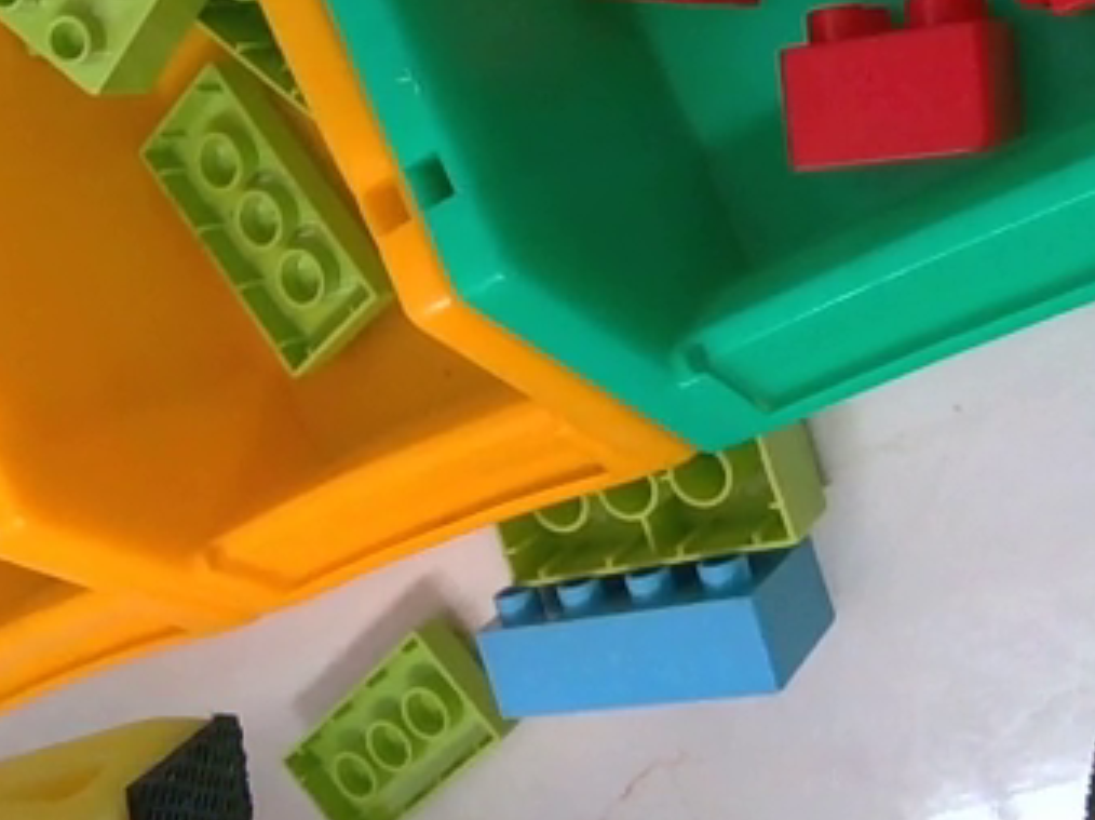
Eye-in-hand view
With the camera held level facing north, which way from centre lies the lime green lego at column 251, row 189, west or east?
west

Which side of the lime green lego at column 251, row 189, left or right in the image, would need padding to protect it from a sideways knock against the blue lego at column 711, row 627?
right

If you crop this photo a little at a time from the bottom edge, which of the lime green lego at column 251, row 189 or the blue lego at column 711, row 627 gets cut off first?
the blue lego

